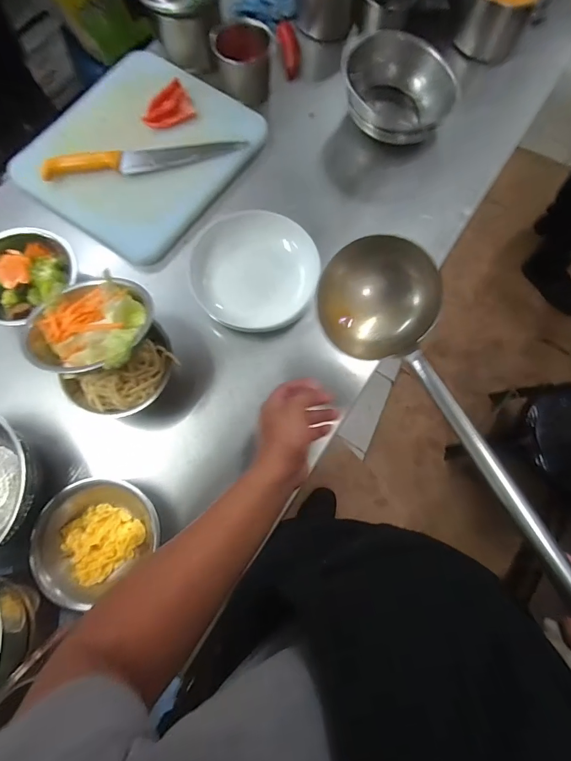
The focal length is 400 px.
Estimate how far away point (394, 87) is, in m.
0.77
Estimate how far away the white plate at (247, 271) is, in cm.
70.2
